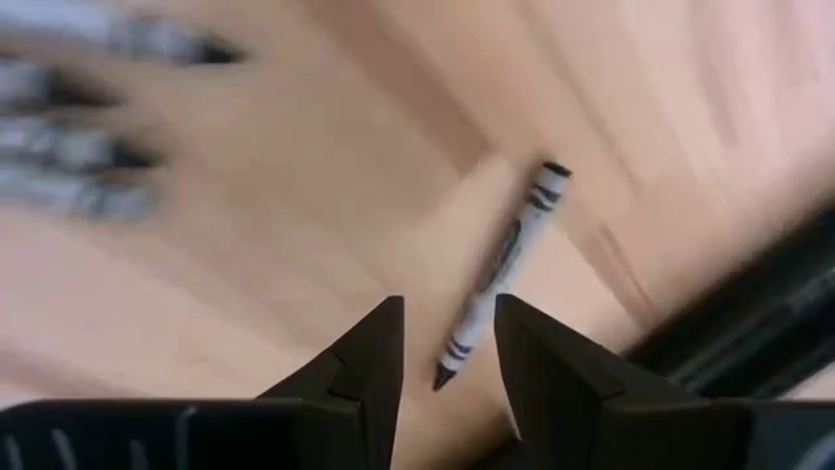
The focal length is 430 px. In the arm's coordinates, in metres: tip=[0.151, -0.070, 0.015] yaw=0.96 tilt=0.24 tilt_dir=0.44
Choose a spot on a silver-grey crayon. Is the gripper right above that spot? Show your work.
Silver-grey crayon: at (502, 272)
Spot straight below the gripper: (430, 257)
Gap right in the image ≈ 0.025 m
Gap up in the image ≈ -0.009 m
Image right, in the arm's axes = (cos(yaw), sin(yaw)) = (cos(0.96), sin(0.96)) = (0.574, 0.819)
Image up, in the arm's axes = (-sin(yaw), cos(yaw)) = (-0.819, 0.574)
Move = gap right · image right + gap up · image up = 0.025 · (0.574, 0.819) + (-0.009) · (-0.819, 0.574) = (0.022, 0.015) m
Target = tip + move = (0.151, -0.070) + (0.022, 0.015) = (0.173, -0.055) m
Distance to move = √(0.022² + 0.015²) = 0.027 m
Lined up (within 0.02 m)? 0.027 ≥ 0.02, so no
